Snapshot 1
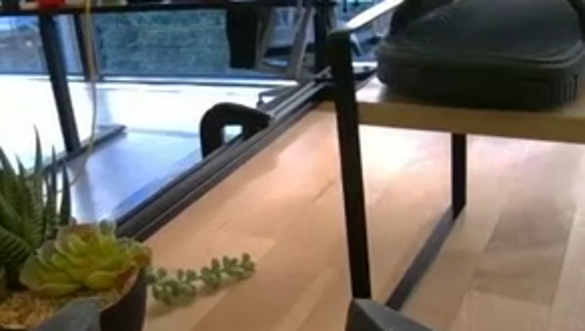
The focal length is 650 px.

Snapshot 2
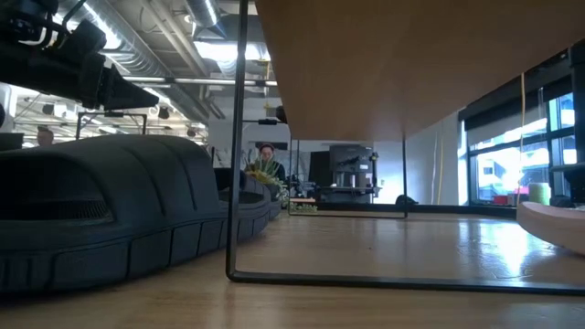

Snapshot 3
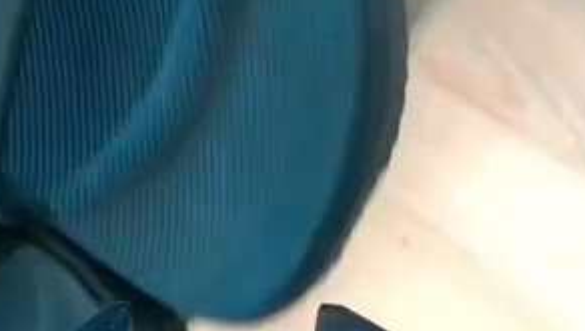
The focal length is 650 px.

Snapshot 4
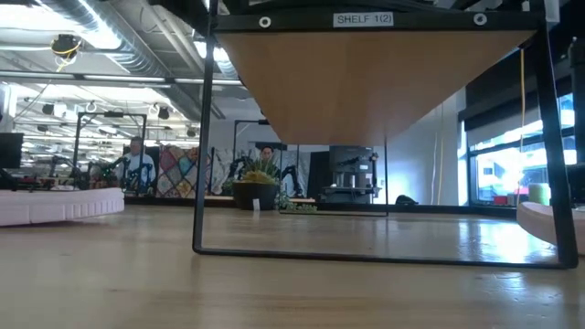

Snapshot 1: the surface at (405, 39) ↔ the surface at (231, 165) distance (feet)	1.1
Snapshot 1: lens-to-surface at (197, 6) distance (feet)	7.1
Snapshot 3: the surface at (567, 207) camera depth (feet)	0.8
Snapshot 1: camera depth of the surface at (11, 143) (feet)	11.3
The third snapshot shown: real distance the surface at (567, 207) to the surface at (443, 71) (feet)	0.2
